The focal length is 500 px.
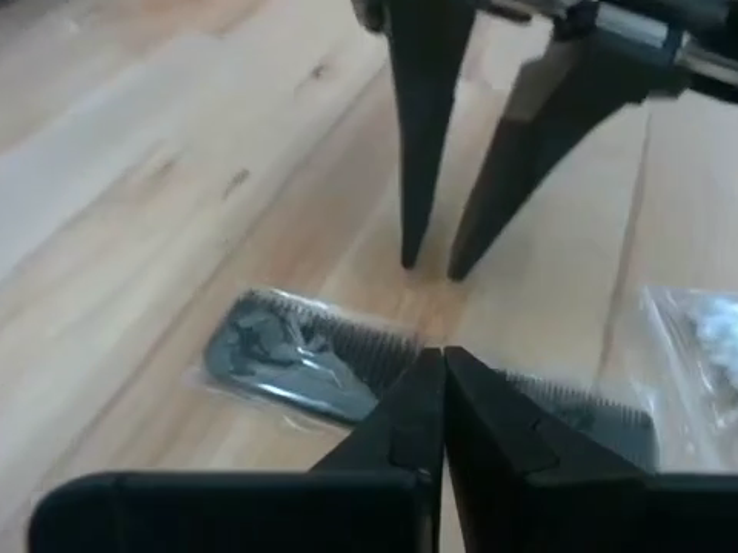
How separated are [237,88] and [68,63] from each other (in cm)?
7.6

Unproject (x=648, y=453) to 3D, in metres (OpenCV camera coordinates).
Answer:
(0.078, 0.050, 0.132)

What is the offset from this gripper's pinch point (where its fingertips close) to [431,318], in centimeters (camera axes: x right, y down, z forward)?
(0.2, -0.7, 4.8)

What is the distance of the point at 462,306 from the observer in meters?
0.159

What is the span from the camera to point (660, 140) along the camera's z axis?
21.4cm

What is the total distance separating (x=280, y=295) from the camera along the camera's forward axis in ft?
0.525

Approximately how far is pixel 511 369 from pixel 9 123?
210mm

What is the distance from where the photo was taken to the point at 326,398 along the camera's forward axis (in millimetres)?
141

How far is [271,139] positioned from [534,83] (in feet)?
0.347

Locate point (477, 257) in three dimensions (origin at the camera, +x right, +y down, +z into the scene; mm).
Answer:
(34, -6, 154)

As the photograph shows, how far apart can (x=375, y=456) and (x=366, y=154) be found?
15.7 cm

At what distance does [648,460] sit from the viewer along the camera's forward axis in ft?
0.432

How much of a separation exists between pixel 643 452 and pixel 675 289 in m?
0.064

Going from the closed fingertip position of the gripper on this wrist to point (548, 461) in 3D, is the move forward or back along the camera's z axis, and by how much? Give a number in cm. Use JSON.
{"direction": "back", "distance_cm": 5.0}

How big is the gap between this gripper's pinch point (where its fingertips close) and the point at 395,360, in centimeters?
4.1

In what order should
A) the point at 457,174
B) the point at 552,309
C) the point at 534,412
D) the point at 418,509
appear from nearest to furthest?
the point at 418,509
the point at 534,412
the point at 552,309
the point at 457,174

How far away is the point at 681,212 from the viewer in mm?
188

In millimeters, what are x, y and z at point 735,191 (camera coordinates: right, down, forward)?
(153, -36, 197)

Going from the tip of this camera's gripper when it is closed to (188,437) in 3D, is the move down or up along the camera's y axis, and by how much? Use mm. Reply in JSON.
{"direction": "down", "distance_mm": 22}

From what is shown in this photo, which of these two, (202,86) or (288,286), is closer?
(288,286)

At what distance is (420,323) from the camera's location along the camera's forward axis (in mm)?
156

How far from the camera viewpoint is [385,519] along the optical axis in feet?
0.113

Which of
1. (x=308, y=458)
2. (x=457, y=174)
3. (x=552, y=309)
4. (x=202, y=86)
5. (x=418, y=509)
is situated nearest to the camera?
(x=418, y=509)

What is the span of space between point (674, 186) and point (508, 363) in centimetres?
11.6

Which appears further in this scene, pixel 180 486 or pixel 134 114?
pixel 134 114

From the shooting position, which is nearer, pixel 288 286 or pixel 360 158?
pixel 288 286

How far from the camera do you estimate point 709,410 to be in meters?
0.140
